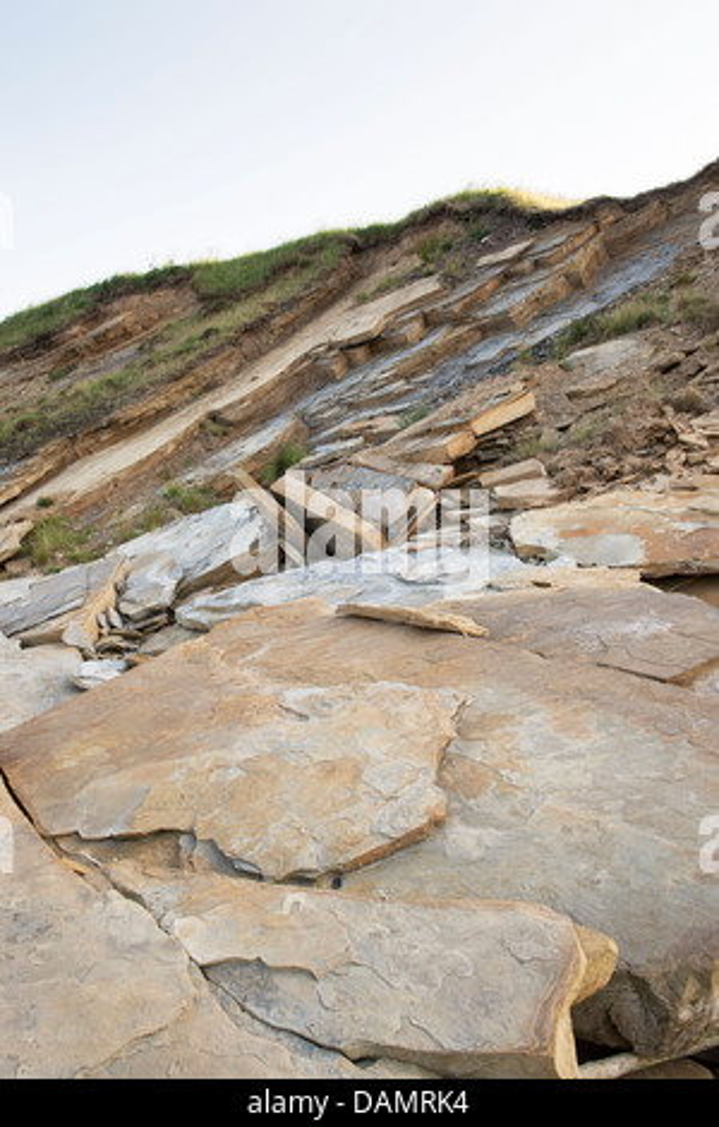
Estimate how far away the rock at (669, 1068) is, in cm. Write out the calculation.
Endpoints: (624, 1076), (715, 1074)
True span ≈ 23.3 cm
Span in the image = sqrt((715 - 624)^2 + (1076 - 1074)^2) = 91 px
Focal length ≈ 730 px
Distance from the camera = focal length * true span / span in the image = 730 * 23.3 / 91 = 186.9 cm
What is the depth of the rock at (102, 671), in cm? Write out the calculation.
Endpoints: (72, 682), (125, 659)
True span ≈ 34.5 cm
Span in the image = sqrt((125 - 72)^2 + (682 - 659)^2) = 58 px
Distance from the camera = focal length * true span / span in the image = 730 * 34.5 / 58 = 434.2 cm
